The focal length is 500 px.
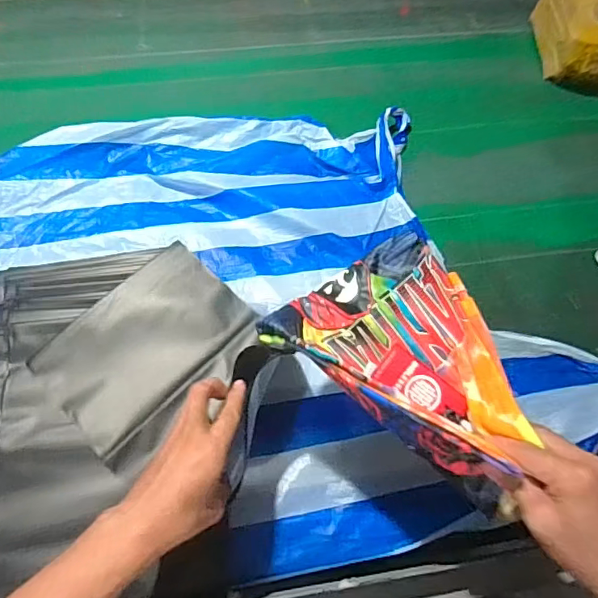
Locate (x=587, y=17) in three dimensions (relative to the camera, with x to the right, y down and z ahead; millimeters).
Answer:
(498, -495, 889)

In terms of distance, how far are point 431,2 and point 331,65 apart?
0.31m

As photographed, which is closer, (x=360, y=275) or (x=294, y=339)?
(x=294, y=339)

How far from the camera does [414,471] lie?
58.8cm

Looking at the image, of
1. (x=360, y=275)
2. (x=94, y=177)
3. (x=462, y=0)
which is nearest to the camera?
(x=360, y=275)

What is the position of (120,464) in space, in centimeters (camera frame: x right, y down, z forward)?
(-20.7, 18.8, 56.5)

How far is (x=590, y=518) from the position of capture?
15.17 inches

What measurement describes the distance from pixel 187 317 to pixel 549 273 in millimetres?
526

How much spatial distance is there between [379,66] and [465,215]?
372mm

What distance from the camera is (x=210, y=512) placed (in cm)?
44.1

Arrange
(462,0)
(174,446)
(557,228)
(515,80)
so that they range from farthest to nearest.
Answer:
(462,0)
(515,80)
(557,228)
(174,446)

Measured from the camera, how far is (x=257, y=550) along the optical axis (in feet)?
1.82

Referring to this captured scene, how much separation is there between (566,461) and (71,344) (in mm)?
540

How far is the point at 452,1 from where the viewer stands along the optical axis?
1070 millimetres

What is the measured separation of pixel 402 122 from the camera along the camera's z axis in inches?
33.88

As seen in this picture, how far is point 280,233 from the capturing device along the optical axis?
73.9 centimetres

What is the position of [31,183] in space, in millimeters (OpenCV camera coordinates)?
(-410, -176, 711)

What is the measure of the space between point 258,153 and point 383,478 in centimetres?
50.4

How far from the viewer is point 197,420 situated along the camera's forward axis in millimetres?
452

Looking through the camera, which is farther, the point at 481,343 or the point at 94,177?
the point at 94,177

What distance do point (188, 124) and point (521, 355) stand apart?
58.7 cm

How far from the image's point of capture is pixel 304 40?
97.3 cm

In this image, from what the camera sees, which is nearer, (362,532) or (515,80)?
(362,532)
